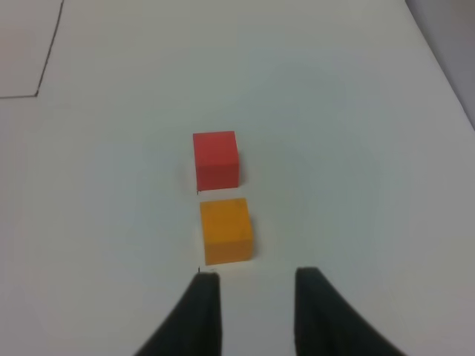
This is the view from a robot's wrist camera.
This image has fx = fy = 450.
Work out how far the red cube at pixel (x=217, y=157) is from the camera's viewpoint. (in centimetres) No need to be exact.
About 40 cm from the camera.
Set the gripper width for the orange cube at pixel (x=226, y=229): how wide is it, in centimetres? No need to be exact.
About 4 cm across.
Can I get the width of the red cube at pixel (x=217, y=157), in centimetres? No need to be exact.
Somewhere near 4 cm.
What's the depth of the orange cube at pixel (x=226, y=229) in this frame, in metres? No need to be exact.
0.36 m from the camera.
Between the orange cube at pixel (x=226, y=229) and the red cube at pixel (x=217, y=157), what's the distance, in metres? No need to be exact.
About 0.07 m, straight-line.
